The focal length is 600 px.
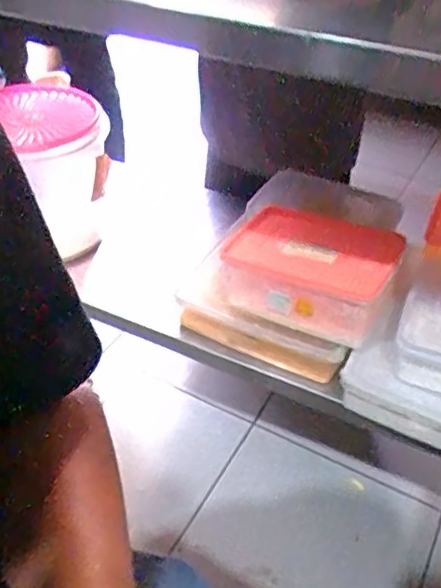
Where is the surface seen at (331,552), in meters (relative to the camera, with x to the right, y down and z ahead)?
(0.205, 0.477, 1.112)

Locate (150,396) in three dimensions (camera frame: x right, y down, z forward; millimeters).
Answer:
(-154, 225, 1322)

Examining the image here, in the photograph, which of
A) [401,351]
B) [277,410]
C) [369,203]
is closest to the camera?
[401,351]

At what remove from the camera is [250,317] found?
89.8cm

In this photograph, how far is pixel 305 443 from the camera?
48.18 inches

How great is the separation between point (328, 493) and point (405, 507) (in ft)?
0.47

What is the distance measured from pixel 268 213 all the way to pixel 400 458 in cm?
54.7

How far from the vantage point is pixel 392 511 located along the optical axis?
3.701ft

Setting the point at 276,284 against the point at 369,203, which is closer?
the point at 276,284

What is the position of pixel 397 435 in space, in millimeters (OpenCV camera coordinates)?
(243, 195, 825)

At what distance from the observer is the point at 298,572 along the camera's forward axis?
1.11 metres

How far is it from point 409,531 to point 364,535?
3.21 inches

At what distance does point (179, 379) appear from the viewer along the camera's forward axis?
4.351 ft

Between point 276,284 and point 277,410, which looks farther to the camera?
point 277,410

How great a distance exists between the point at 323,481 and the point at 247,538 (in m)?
0.18

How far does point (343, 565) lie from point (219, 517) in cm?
24.5

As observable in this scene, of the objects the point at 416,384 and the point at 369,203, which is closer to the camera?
the point at 416,384

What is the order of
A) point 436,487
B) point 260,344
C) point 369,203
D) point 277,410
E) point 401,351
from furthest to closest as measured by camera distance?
point 277,410 → point 436,487 → point 369,203 → point 260,344 → point 401,351

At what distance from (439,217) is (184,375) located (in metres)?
0.64

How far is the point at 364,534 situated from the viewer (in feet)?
3.67

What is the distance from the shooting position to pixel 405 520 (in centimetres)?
111.3

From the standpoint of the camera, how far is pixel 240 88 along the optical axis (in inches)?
42.69

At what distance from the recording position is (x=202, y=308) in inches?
36.94
